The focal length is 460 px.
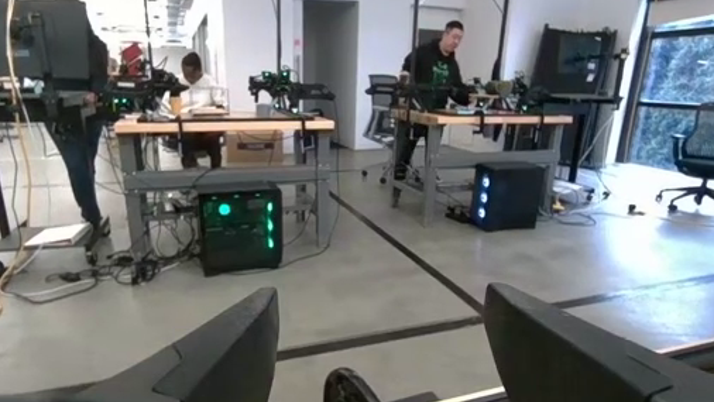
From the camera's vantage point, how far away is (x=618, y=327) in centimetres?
216.0

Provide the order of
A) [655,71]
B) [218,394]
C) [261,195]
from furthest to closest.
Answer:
[655,71] → [261,195] → [218,394]

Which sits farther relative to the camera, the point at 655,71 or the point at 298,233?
the point at 655,71

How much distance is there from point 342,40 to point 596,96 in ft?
11.039

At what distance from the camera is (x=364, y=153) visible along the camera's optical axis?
5.954 metres

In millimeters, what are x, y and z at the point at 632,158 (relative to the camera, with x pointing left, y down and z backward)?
(-3098, -469, -5277)

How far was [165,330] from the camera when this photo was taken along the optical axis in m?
2.010

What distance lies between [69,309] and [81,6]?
1650mm

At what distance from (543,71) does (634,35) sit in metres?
2.212

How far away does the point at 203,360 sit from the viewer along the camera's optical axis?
0.218ft

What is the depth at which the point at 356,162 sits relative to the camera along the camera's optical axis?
548.5cm

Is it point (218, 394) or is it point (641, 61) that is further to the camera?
point (641, 61)

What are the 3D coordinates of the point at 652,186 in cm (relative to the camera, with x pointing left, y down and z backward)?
(-303.3, -13.9, -480.8)

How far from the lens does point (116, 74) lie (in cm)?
285.0

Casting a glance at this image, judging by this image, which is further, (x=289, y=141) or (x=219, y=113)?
(x=289, y=141)

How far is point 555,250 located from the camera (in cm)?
309.7

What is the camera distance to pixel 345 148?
20.440ft

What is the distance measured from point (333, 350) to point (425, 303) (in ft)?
2.028

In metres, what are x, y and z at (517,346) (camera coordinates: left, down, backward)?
(-0.032, 0.029, -0.090)

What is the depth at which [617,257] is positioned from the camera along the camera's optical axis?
2997 millimetres

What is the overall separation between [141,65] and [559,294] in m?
2.886

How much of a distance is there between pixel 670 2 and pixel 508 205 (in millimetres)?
3433

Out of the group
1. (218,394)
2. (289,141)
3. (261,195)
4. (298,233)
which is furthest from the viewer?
(298,233)
